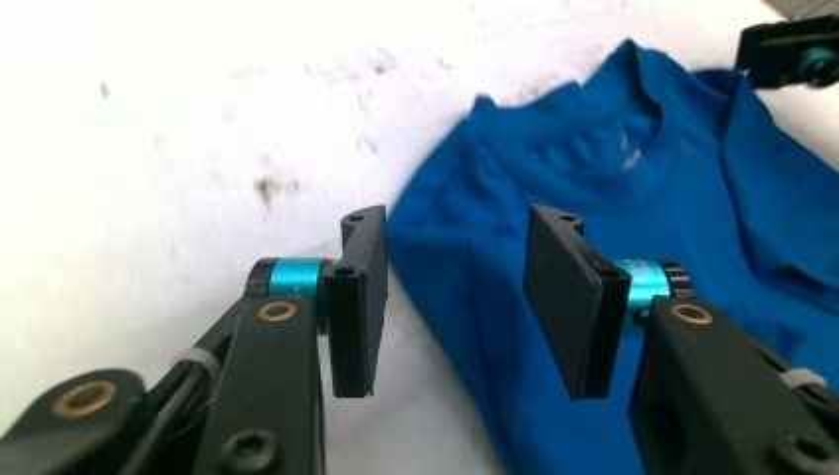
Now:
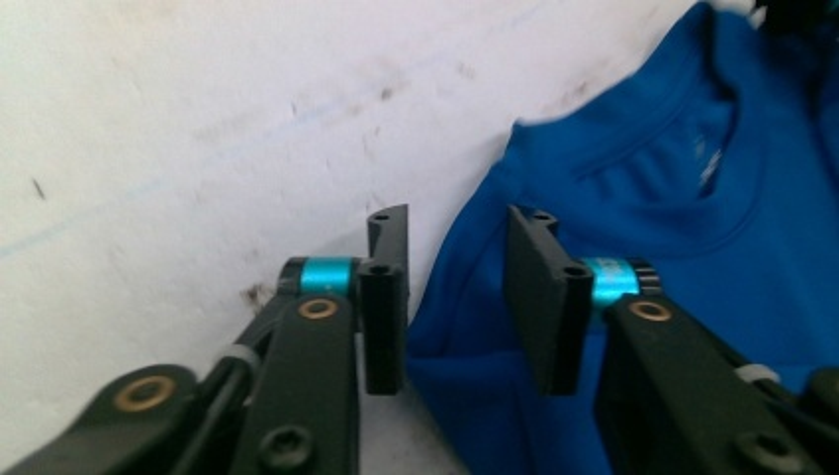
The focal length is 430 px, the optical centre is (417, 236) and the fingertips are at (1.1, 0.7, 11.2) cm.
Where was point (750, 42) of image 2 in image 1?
[670, 78]
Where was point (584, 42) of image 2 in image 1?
[540, 59]
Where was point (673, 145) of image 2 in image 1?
[604, 135]
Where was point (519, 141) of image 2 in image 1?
[482, 119]
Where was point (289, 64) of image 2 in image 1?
[307, 38]
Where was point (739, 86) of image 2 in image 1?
[660, 106]
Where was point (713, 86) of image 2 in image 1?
[640, 104]
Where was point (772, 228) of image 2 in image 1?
[676, 208]
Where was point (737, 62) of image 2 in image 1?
[658, 90]
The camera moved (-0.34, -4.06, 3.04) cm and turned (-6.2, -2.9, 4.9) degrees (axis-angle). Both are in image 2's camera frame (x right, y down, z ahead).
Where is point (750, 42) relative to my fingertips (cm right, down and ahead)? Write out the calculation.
Match in image 1: (670, 78)
Lens distortion: small
Without the rotation = (670, 78) rotated by (6.2, 2.9, -4.9) degrees = (696, -8)
Parallax in x = 696 - 750 = -54 px
Pixels from centre = 696 - 417 = 279 px
Depth = (focal length × move right - pixels from centre × move ahead) / parallax = (430 × (-0.34) - 279 × 3.04) / (-54) = (-146.2 - 848.16) / (-54) = -994.36 / (-54) = 18.4 cm
Right of the camera ≈ 14.4 cm
Down from the camera ≈ -8.4 cm
From the fingertips = (right, down, depth) - fingertips = (14.4, -8.4, 18.4) - (1.1, 0.7, 11.2) = (13.3, -9.1, 7.2) cm
Would the fingertips close on that exact spot? no
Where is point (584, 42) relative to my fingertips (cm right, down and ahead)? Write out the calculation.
Match in image 1: (540, 59)
Lens distortion: small
Without the rotation = (540, 59) rotated by (6.2, 2.9, -4.9) degrees = (553, -13)
Parallax in y = -13 - 42 = -55 px
Pixels from centre = -13 - 236 = -249 px
Depth = (focal length × move down - pixels from centre × move ahead) / parallax = (430 × (-4.06) - (-249) × 3.04) / (-55) = (-1745.8 - (-756.96)) / (-55) = -988.84 / (-55) = 18.0 cm
Right of the camera = (x - centre x) × depth / focal length = (584 - 417) × 18.0 / 430 = 7.0 cm
Down from the camera = (y - centre y) × depth / focal length = (42 - 236) × 18.0 / 430 = -8.1 cm
From the fingertips = (right, down, depth) - fingertips = (7.0, -8.1, 18.0) - (1.1, 0.7, 11.2) = (5.9, -8.8, 6.8) cm
Would the fingertips close on that exact spot? no
